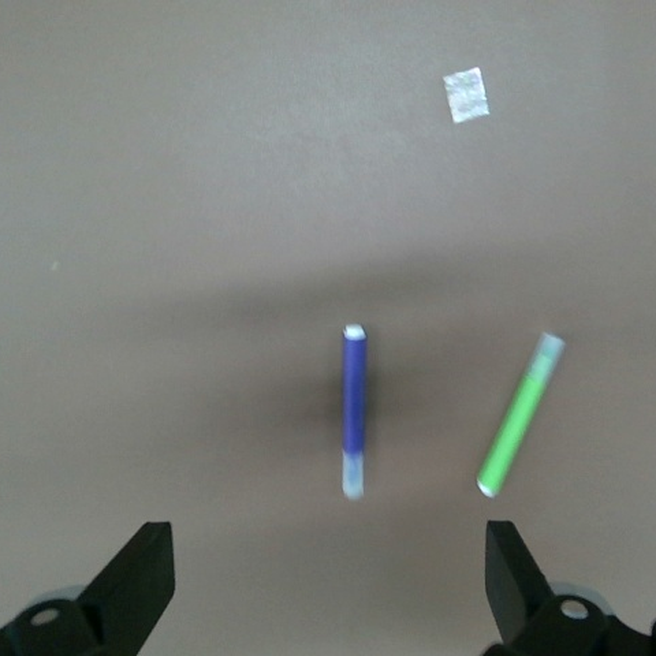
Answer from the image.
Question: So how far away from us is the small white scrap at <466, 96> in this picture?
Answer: 34.3 cm

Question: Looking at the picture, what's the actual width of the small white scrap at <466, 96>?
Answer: 2.4 cm

